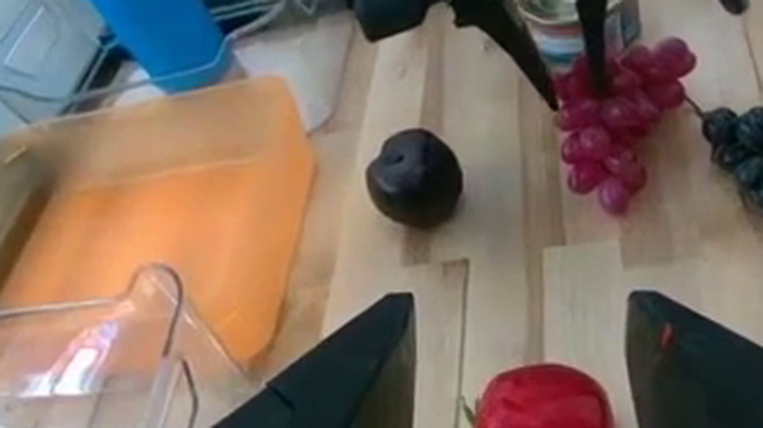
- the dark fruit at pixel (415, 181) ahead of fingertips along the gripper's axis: 32.2 cm
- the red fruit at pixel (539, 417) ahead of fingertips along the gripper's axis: 16.1 cm
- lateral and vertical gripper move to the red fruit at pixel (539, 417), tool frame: 2.3 cm to the right; 13.8 cm down
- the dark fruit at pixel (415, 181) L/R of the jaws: left
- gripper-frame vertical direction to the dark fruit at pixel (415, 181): down
